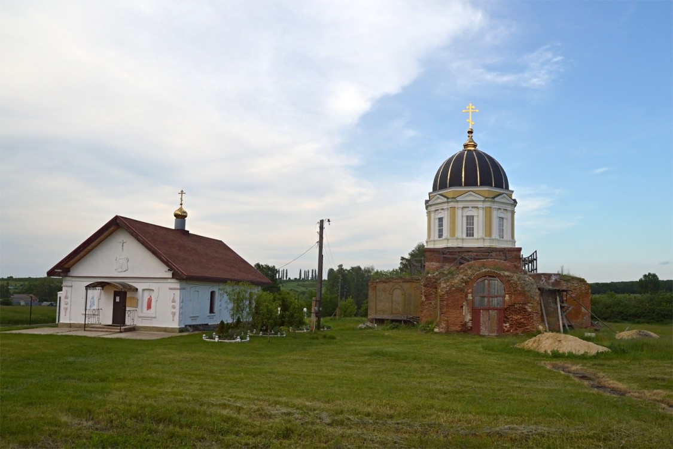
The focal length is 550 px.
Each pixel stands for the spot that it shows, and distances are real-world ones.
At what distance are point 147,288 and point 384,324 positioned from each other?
56.7 feet

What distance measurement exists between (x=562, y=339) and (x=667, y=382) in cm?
645

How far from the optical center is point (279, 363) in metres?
16.6

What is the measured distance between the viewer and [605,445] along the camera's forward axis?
8273 millimetres

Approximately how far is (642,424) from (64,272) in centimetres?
2791

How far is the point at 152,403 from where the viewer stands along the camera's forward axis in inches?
389

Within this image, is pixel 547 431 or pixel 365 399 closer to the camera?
pixel 547 431

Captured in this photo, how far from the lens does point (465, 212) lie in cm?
4138

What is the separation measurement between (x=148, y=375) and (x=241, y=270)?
72.4 ft

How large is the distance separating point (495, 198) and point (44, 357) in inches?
1287

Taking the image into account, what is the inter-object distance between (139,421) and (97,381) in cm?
399

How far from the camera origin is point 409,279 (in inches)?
1554

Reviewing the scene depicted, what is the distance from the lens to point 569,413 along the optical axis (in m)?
10.1

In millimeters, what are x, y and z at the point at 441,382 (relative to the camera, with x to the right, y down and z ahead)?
(2556, 3841, 13266)

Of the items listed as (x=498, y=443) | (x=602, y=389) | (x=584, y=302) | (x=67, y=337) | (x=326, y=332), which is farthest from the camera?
(x=584, y=302)

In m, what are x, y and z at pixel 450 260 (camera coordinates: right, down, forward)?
(8.51, 2.69, 40.69)

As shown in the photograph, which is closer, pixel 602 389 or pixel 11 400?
pixel 11 400

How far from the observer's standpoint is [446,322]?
30375 millimetres

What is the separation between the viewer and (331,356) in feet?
60.7

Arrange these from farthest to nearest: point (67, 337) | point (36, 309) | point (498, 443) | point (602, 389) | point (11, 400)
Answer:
1. point (36, 309)
2. point (67, 337)
3. point (602, 389)
4. point (11, 400)
5. point (498, 443)

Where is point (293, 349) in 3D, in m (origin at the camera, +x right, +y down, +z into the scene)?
(-1.64, 4.78, 20.83)

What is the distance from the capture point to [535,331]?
28953 mm
